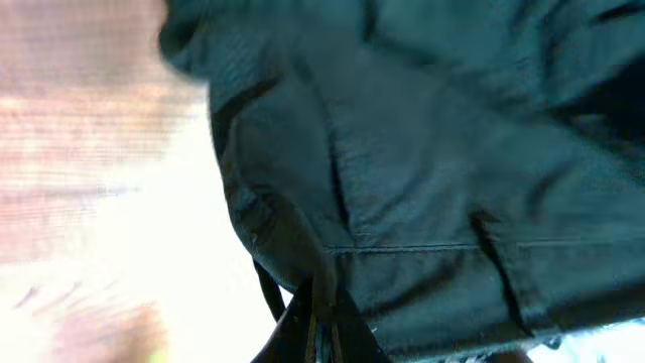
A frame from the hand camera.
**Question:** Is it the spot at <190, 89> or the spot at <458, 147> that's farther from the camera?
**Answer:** the spot at <458, 147>

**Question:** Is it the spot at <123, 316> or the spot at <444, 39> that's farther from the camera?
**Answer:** the spot at <123, 316>

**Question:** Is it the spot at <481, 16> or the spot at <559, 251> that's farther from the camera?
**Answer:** the spot at <559, 251>

